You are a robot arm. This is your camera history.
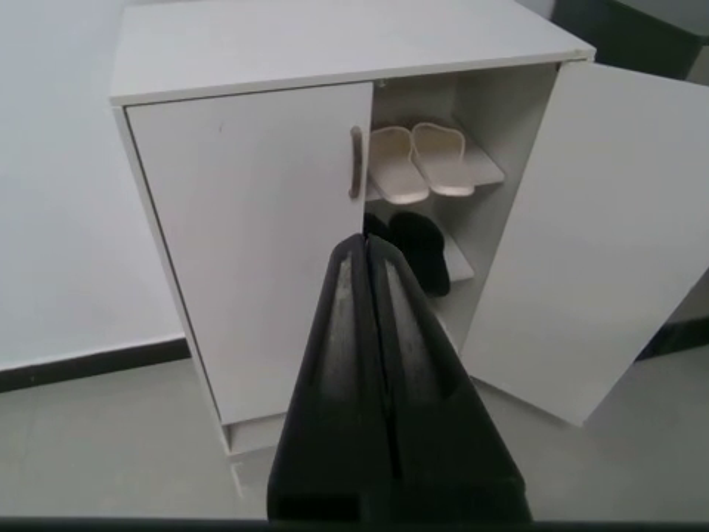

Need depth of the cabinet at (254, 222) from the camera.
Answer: 61.2cm.
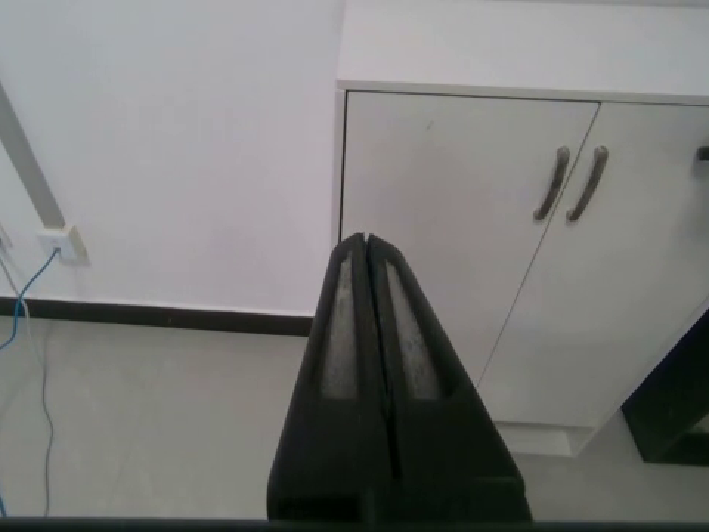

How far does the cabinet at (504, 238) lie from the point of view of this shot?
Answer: 65.8cm.
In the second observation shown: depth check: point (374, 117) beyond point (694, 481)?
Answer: No.
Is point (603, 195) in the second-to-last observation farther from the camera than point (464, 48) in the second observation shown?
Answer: Yes.
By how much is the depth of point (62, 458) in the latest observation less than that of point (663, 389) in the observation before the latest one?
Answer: 25.9cm.
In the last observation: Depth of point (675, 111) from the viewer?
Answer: 52.7cm.
